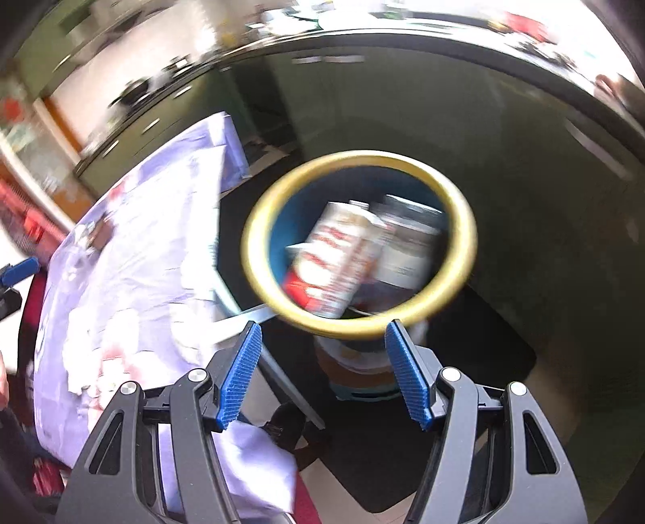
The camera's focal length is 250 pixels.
(1) What is the depth value of the spot at pixel 344,464? No need to be exact. Say it as you would aloud.
Solution: Six hundred one millimetres
(2) The spot at pixel 452,174 is how far from the camera? No need to be exact. Say it as you would aloud.
Solution: Five hundred one millimetres
(3) Estimate the camera's range to the spot at pixel 348,424. No need to be exact. Say it as you would aloud.
Solution: Six hundred seventy-one millimetres
(4) Which is at less depth: the spot at pixel 169,92 or the spot at pixel 298,229?
Solution: The spot at pixel 298,229
(5) is the spot at pixel 421,260 behind the spot at pixel 435,80 depth-wise
Solution: No
(6) From the spot at pixel 169,92, how far is the spot at pixel 452,174? No need to be exact. Say it as you would aloud.
Solution: One thousand seven hundred ninety-one millimetres
